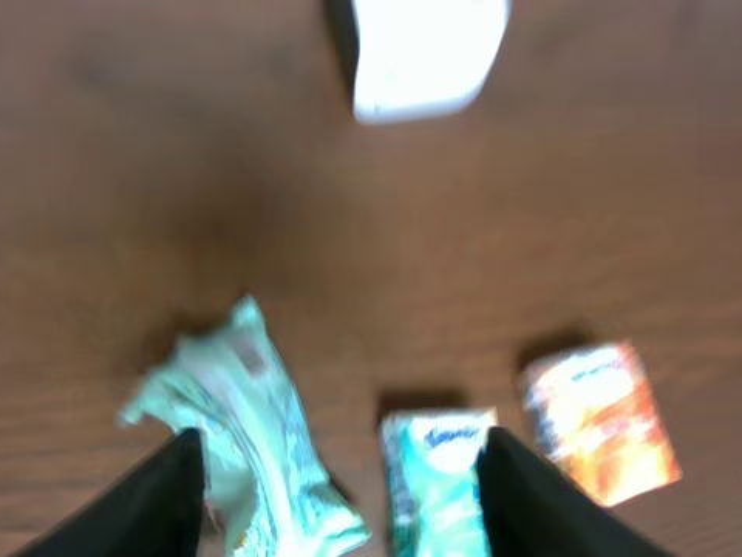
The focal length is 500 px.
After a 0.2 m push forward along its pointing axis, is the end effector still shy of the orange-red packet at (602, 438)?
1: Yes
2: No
2
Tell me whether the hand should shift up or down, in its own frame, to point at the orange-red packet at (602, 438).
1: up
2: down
2
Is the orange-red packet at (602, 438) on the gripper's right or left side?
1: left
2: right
2
